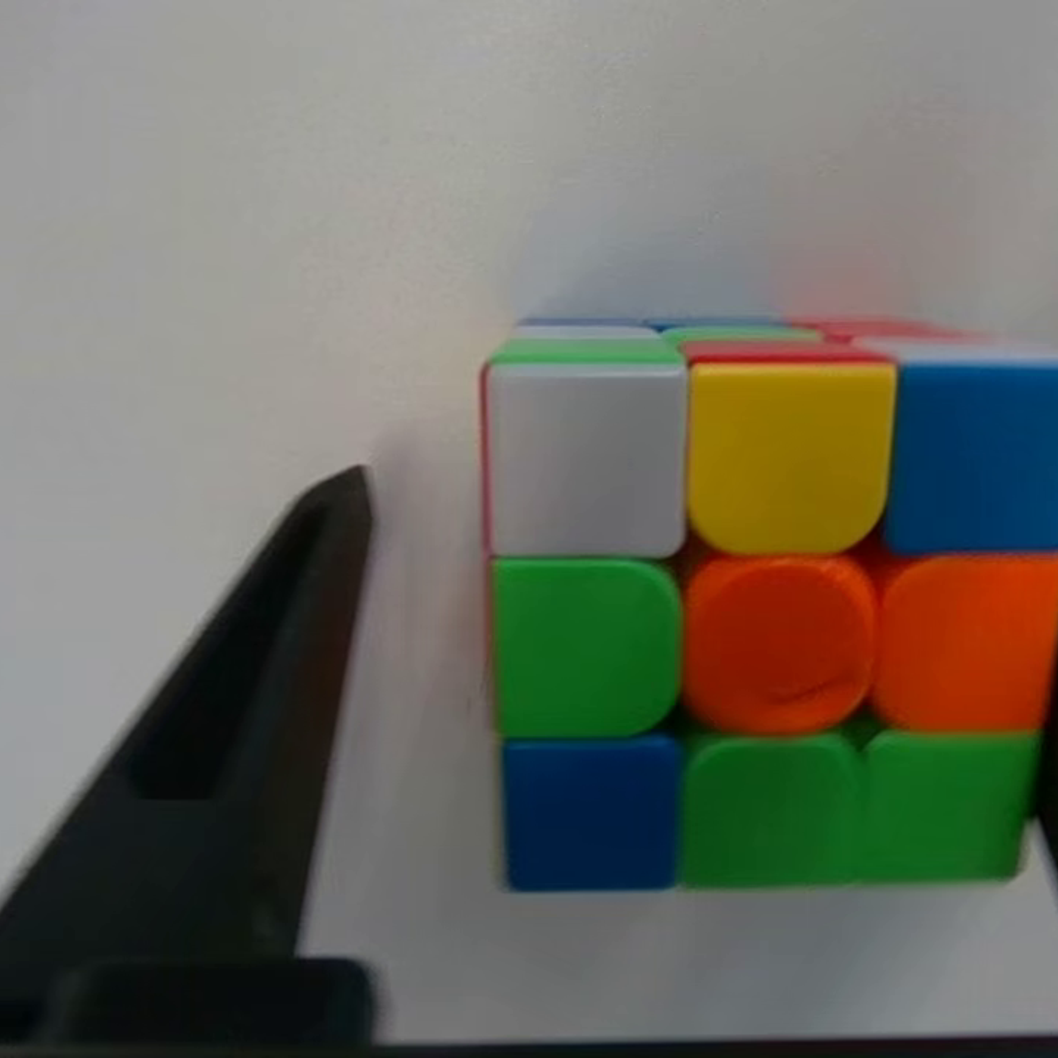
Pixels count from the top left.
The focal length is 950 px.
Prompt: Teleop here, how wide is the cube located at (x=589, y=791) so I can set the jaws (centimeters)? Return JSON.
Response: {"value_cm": 1.8}

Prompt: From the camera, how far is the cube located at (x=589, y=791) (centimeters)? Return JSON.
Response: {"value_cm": 9.5}

